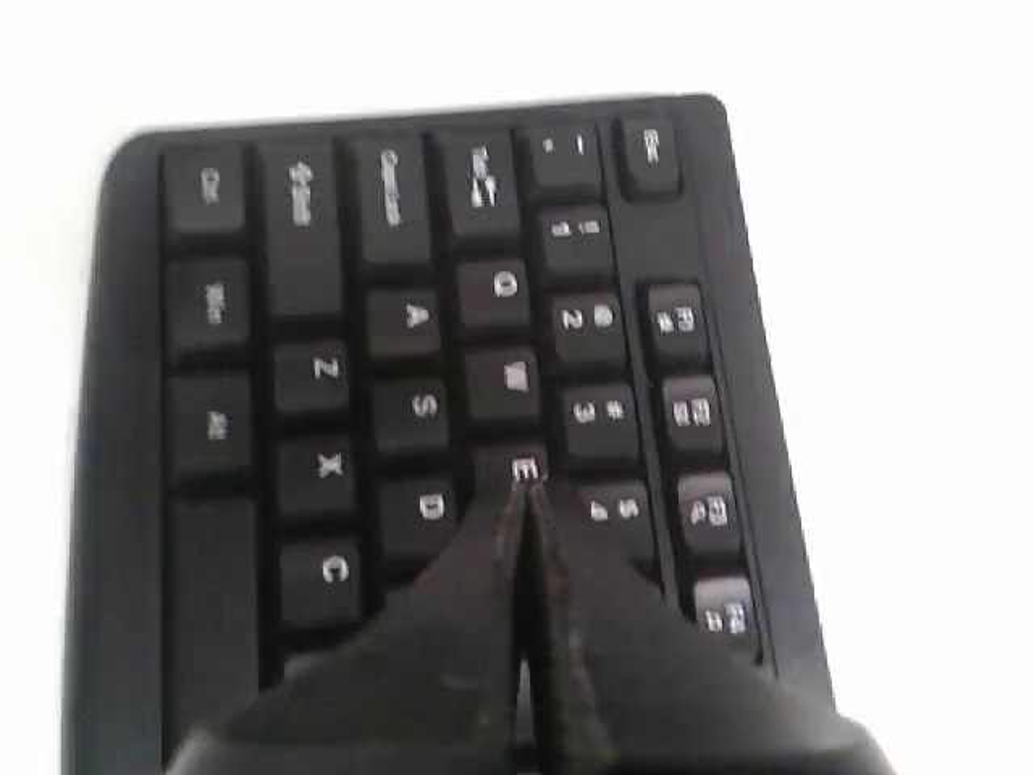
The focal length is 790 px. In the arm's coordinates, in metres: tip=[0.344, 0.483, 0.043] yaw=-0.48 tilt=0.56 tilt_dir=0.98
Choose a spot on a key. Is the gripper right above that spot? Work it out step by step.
Key: at (205, 291)
Where the gripper would land: (508, 564)
Offset right in the picture ≈ -0.062 m
Offset up in the picture ≈ 0.052 m
Picture right, in the arm's axes = (cos(yaw), sin(yaw)) = (cos(-0.48), sin(-0.48)) = (0.887, -0.462)
Picture up, in the arm's axes = (-sin(yaw), cos(yaw)) = (0.462, 0.887)
Move = offset right × picture right + offset up × picture up = -0.062 × (0.887, -0.462) + 0.052 × (0.462, 0.887) = (-0.031, 0.075) m
Target = tip + move = (0.344, 0.483) + (-0.031, 0.075) = (0.313, 0.558) m
Length of the move = √((-0.031)² + 0.075²) = 0.081 m
Lined up (within 0.02 m)? 0.081 ≥ 0.02, so no
